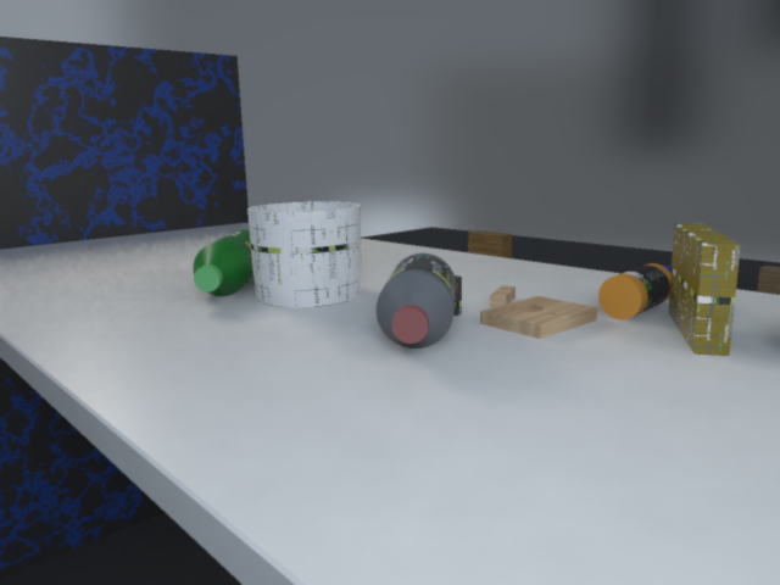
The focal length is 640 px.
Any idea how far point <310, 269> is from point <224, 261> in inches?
Approx. 4.5 inches
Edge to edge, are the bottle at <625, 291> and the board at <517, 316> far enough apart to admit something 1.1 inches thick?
No
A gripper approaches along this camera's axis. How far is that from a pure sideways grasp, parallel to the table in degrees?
Approx. 13 degrees
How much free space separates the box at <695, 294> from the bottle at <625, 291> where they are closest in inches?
Approx. 0.3 inches
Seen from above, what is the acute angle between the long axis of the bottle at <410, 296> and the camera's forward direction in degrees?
Approx. 7 degrees
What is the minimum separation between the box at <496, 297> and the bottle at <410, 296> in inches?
Approx. 2.4 inches
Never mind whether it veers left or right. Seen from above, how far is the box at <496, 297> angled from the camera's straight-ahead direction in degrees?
Approx. 24 degrees
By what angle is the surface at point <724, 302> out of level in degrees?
Approx. 90 degrees
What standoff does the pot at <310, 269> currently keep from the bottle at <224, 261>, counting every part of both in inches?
Approx. 0.3 inches
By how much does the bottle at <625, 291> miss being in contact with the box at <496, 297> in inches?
Approx. 3.9 inches
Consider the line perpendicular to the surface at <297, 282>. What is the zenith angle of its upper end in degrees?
Approx. 88 degrees
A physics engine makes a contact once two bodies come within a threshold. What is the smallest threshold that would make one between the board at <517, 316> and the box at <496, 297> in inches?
Approx. 0.9 inches
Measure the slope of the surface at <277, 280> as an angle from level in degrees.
Approx. 88 degrees
